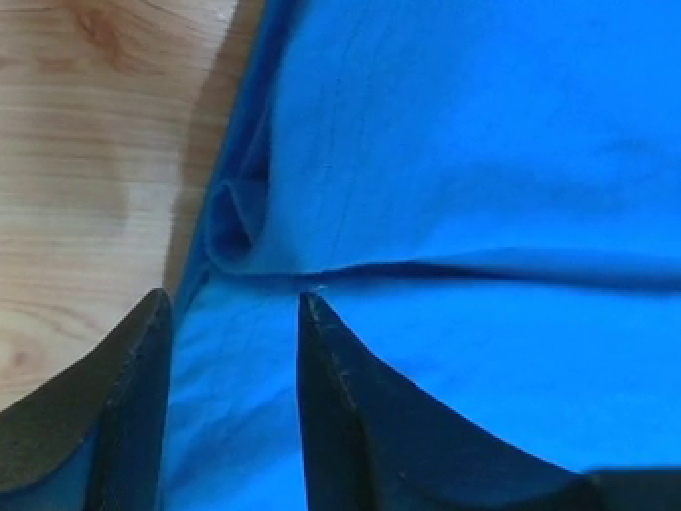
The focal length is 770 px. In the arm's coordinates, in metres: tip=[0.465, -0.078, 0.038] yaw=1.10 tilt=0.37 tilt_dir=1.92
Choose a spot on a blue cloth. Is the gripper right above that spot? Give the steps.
Blue cloth: at (543, 127)
Where the gripper would land: (217, 271)
Error right in the picture: about 0.071 m
Error up in the picture: about 0.023 m
Picture right, in the arm's axes = (cos(yaw), sin(yaw)) = (cos(1.10), sin(1.10)) = (0.454, 0.891)
Picture up, in the arm's axes = (-sin(yaw), cos(yaw)) = (-0.891, 0.454)
Move = error right * picture right + error up * picture up = 0.071 * (0.454, 0.891) + 0.023 * (-0.891, 0.454) = (0.012, 0.074) m
Goal = tip + move = (0.465, -0.078) + (0.012, 0.074) = (0.477, -0.004) m
Distance to move = sqrt(0.012^2 + 0.074^2) = 0.075 m
Lined up (within 0.02 m)? 0.075 >= 0.02, so no
